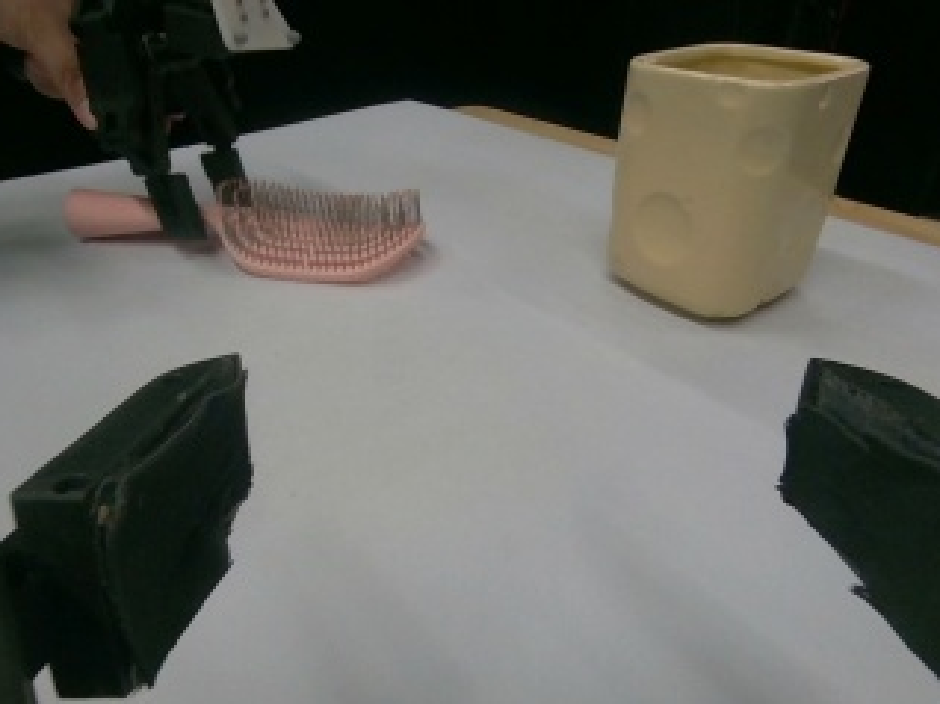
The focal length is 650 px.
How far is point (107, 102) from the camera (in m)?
0.318
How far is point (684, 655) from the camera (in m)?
0.170
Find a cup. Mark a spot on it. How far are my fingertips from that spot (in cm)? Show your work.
Where the fingertips would meet: at (501, 392), depth ≈ 11.2 cm
Cup: at (728, 178), depth ≈ 26.5 cm
Ahead = object depth − fingertip depth = 26.5 − 11.2 = 15.3 cm
Right of the fingertips ≈ 10.6 cm
Down from the fingertips ≈ -7.9 cm
Straight-line distance = √(ahead² + right² + down²) = √(15.3² + 10.6² + (-7.9)²) = 20.2 cm
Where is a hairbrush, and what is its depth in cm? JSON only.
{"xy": [314, 235], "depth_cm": 36.7}
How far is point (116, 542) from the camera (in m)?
0.062
